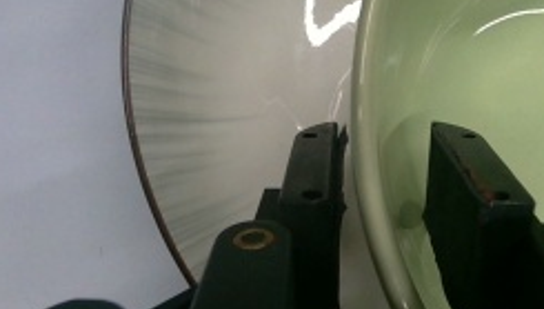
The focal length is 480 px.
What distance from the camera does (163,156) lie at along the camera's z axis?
102 millimetres

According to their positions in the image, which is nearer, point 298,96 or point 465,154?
point 465,154

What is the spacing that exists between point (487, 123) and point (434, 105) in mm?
15

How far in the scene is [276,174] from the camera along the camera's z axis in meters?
0.12

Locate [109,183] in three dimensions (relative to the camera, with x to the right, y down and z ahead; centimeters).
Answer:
(-4.0, 0.7, 12.8)

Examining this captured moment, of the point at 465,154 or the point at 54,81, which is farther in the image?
the point at 54,81

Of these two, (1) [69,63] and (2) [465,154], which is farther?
(1) [69,63]

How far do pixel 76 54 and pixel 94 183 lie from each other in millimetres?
34

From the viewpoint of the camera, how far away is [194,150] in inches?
4.29

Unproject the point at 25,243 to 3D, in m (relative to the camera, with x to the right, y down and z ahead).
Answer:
(-0.059, 0.021, 0.126)

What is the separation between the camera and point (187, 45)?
11.1 centimetres

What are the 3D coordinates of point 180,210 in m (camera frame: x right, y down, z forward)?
(-0.018, 0.011, 0.101)

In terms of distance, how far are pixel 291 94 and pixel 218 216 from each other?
36 millimetres

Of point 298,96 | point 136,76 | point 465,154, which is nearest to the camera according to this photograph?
point 465,154

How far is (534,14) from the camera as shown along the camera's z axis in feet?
0.38

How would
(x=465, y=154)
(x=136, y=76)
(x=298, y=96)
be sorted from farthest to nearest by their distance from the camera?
(x=298, y=96), (x=136, y=76), (x=465, y=154)

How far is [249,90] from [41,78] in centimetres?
5.4

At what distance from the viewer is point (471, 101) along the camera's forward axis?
0.348 ft

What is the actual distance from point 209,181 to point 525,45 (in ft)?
0.28

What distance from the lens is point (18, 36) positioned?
0.432 ft

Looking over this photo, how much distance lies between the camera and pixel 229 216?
0.366 ft

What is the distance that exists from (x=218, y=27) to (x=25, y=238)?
0.07 metres

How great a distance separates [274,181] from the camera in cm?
12.0
